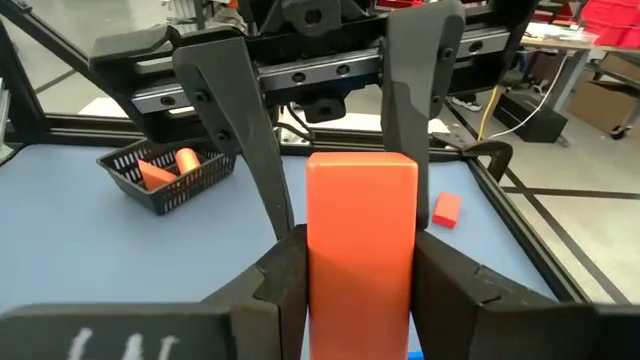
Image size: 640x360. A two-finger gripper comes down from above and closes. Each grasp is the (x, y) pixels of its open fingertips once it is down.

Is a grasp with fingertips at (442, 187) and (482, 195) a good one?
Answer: No

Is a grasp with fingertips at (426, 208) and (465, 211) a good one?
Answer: Yes

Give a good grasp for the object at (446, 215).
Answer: [[427, 205], [464, 217]]

